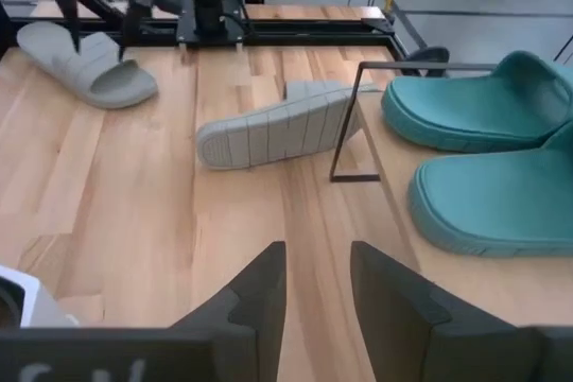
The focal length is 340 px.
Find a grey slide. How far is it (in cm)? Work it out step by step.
Pixel: (107, 81)
Endpoints: (67, 87), (106, 36)
Apparent size = √((106 − 67)² + (87 − 36)²) = 64 px
Actual size ≈ 10.3 cm
Distance from the camera = focal length × actual size / apparent size = 340 × 10.3 / 64 = 54.7 cm
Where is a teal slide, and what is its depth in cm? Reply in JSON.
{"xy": [499, 111], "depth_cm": 32.4}
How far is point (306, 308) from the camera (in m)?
0.37
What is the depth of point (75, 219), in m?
0.41
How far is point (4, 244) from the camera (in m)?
0.39
